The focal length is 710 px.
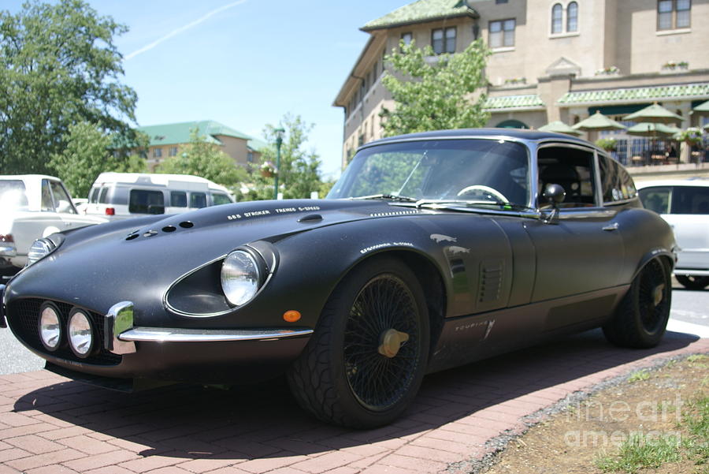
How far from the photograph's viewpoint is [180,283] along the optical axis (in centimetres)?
289

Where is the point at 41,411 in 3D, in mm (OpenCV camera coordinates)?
(-1535, 854, 3465)

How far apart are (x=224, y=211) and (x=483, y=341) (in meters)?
1.57

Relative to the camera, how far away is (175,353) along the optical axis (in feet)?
8.98

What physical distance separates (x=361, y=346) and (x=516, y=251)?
1.27m

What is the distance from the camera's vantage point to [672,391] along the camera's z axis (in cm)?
401

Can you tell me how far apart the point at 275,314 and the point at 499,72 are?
38720 millimetres

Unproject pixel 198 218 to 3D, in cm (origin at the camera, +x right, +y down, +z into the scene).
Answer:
(-77, -9, 349)

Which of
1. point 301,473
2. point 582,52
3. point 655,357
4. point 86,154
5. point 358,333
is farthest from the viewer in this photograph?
point 86,154

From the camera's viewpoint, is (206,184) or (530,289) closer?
(530,289)

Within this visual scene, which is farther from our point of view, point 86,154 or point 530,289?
point 86,154

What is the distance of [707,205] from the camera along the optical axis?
36.4 ft

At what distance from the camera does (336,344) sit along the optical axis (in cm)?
295

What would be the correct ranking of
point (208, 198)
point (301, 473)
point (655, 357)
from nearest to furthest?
point (301, 473), point (655, 357), point (208, 198)

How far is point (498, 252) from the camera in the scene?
383 centimetres

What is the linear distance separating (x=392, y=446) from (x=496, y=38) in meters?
39.2

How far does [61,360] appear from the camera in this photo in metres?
3.08

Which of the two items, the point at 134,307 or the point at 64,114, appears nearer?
the point at 134,307

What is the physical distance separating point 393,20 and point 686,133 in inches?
730

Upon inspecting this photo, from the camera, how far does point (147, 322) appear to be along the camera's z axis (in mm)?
2789

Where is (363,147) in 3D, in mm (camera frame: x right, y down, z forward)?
(68, -671, 5324)

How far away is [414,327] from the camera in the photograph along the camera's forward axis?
11.1 feet

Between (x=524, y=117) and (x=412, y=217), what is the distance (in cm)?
3472
